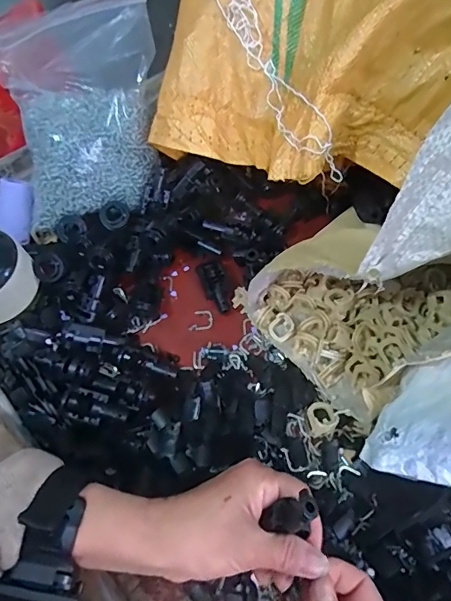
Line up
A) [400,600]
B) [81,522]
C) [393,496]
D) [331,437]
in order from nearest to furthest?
[81,522] → [400,600] → [393,496] → [331,437]

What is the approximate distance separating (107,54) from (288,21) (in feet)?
0.58

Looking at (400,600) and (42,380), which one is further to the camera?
(42,380)

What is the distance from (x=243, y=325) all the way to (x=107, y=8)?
32.2cm

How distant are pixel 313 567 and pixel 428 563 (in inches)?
3.82

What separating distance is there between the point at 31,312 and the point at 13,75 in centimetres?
21.1

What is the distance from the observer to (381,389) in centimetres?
34.8

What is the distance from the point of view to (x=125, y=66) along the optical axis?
423mm

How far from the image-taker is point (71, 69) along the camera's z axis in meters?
0.41

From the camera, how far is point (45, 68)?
0.41m

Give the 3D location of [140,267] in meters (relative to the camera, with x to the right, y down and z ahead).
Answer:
(-0.083, -0.033, 0.438)

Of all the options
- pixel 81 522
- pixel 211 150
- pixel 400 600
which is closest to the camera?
pixel 81 522

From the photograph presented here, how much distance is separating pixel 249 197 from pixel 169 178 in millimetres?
87

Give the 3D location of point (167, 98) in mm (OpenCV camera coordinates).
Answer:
(-52, -183, 392)

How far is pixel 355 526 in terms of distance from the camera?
32.9 centimetres

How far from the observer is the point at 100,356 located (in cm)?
40.1

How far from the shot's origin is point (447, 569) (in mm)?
303

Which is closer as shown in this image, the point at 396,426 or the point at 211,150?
the point at 396,426

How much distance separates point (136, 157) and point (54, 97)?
9.2cm

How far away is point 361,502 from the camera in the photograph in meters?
0.34

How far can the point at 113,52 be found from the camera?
0.42 metres

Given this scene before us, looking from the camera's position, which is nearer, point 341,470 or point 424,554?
point 424,554

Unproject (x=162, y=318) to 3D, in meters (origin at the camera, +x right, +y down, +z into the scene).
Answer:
(-0.060, 0.016, 0.428)
